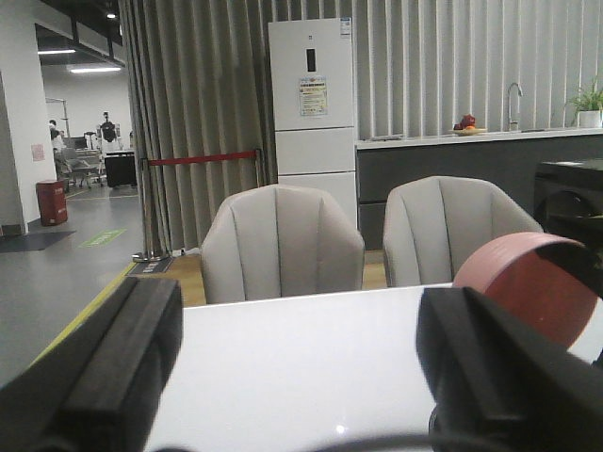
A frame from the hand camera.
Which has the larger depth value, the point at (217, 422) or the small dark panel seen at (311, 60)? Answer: The small dark panel seen at (311, 60)
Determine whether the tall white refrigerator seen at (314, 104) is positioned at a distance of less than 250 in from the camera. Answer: Yes
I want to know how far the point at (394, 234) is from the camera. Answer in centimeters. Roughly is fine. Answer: About 135 cm
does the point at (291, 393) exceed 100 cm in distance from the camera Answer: No
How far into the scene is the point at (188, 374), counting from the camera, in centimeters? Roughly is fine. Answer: About 68 cm
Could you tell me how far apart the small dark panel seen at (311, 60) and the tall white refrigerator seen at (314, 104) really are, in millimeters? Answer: About 293 mm
